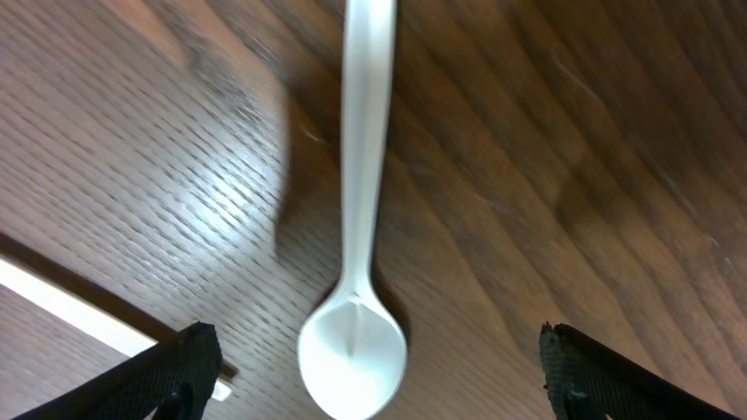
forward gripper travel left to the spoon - 3 centimeters
